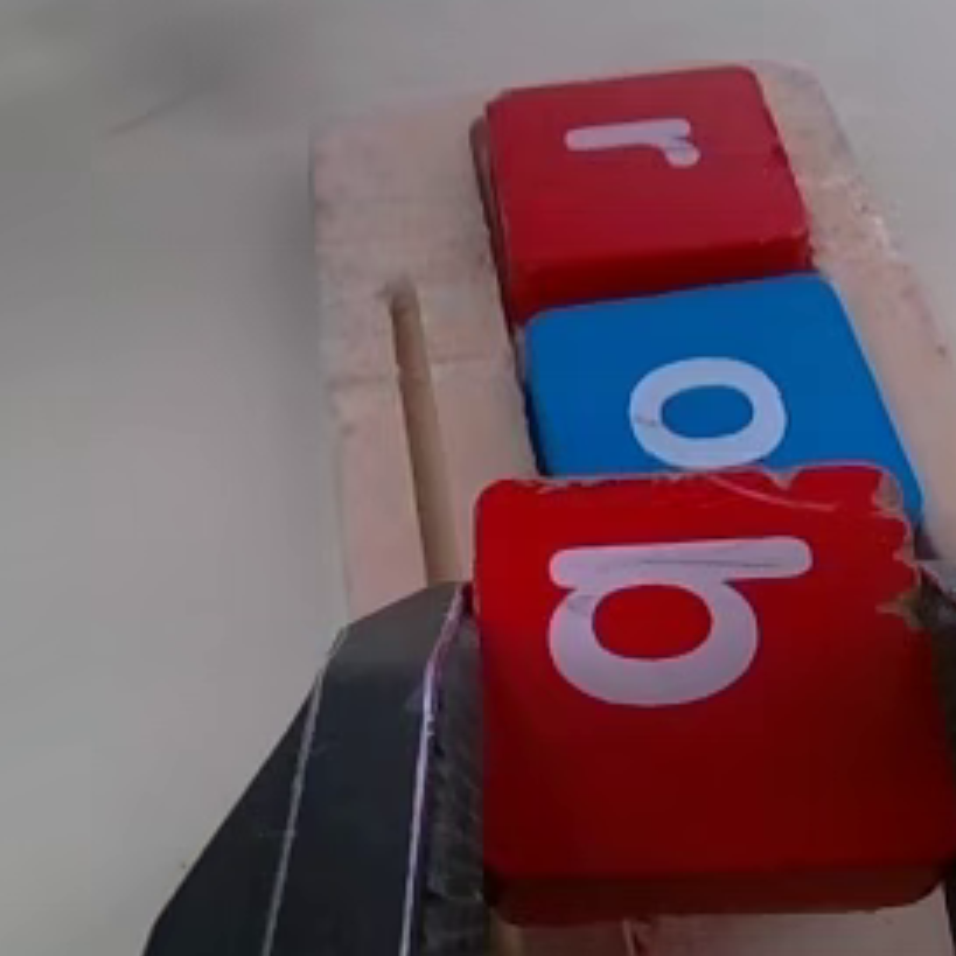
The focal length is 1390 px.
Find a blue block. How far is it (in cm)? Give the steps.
Pixel: (730, 372)
Opposite edges: (528, 356), (879, 397)
Apparent span = √((879 - 528)² + (397 - 356)²) = 353 px
Actual span ≈ 3.3 cm
Depth = focal length × actual span / apparent span = 1390 × 3.3 / 353 = 13.0 cm
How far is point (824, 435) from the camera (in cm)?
12.6
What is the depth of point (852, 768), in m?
0.088
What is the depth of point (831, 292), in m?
0.137
